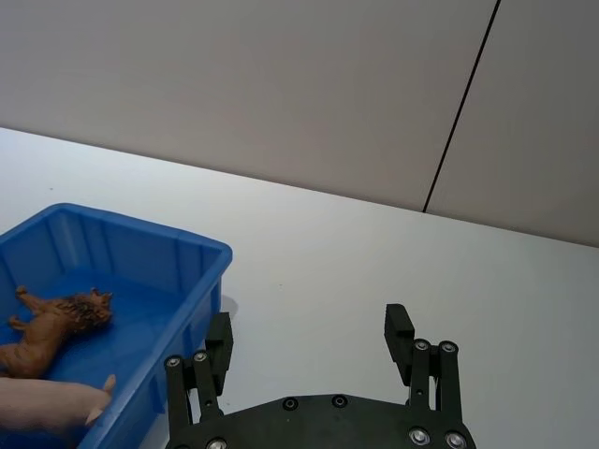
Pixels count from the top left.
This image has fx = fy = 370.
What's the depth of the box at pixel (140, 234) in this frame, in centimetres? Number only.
32.6
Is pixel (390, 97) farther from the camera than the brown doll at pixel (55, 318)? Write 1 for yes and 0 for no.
1
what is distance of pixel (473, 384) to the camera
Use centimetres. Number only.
31.8
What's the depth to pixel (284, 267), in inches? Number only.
16.4
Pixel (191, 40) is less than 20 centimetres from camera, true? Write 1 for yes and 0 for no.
0
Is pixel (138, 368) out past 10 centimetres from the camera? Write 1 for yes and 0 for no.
1
